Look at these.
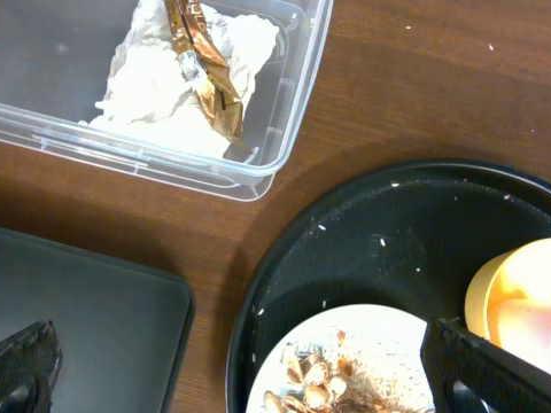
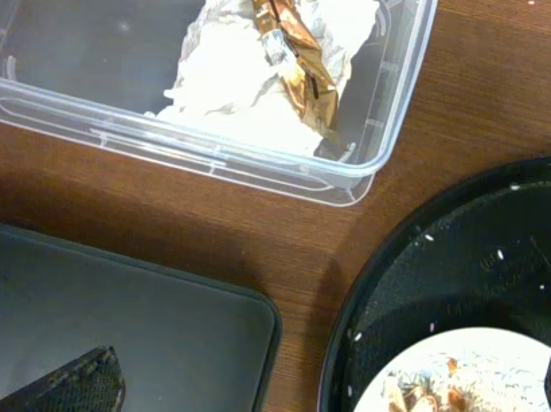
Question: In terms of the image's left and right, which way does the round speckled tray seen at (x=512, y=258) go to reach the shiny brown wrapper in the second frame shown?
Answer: Left.

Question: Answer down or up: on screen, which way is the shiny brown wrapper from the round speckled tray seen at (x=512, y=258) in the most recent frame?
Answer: Up.

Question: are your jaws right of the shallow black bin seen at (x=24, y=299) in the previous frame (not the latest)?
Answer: Yes.

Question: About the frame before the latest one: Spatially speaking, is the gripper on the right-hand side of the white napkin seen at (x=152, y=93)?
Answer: Yes.

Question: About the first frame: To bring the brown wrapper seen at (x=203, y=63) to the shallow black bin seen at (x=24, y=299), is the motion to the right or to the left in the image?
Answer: Left.

